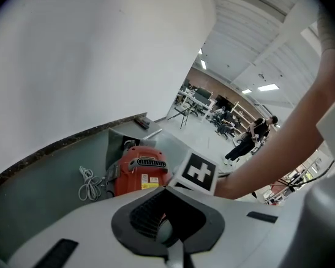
- Depth to the point at (x=79, y=166), please. Use m.
- Around 0.51 meters
- Camera-to-point at (x=233, y=124) range? Use m.
- Around 4.19 meters
- Between the point at (x=212, y=82) and the point at (x=177, y=114), what's closest to the camera?
- The point at (x=177, y=114)
- How far off is the point at (x=177, y=114) from the point at (x=153, y=105)? Use m.
- Around 1.17 meters
- depth of the point at (x=153, y=105)
Use m.
- Around 1.61 meters
